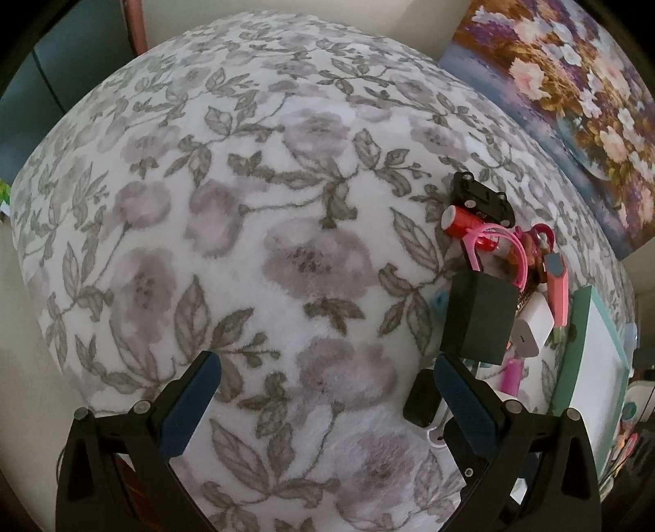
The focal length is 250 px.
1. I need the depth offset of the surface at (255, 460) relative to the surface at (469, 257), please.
-3.8cm.
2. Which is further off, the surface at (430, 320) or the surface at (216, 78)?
The surface at (216, 78).
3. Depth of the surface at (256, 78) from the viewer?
21.7cm.
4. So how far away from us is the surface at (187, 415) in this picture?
7.0cm.
